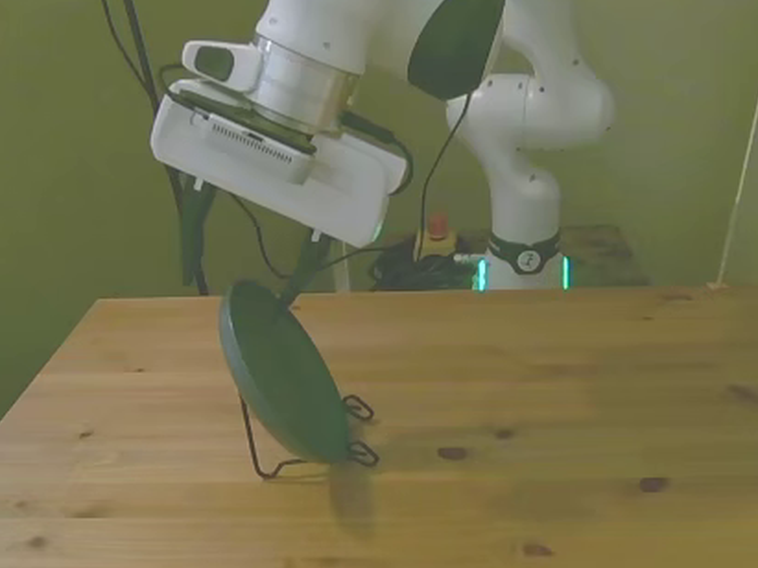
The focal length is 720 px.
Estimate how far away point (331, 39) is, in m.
0.522
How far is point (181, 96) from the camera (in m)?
0.567
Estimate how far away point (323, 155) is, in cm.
57.0
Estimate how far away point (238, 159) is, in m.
0.581
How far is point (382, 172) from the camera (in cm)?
56.8
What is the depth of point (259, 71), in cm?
53.2
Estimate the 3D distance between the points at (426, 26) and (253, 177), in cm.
18.4
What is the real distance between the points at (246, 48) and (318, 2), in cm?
6.7
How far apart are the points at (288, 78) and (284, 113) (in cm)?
2.5
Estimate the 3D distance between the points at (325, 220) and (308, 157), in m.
0.051
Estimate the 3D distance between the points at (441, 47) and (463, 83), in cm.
3.9
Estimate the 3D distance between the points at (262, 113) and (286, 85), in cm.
3.6
